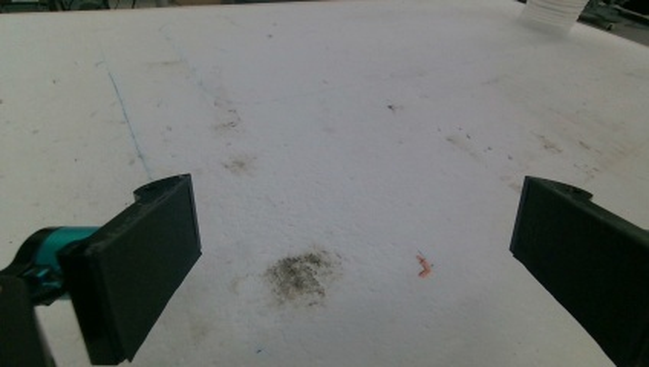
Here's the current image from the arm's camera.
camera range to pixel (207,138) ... 196 millimeters.
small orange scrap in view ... Yes.
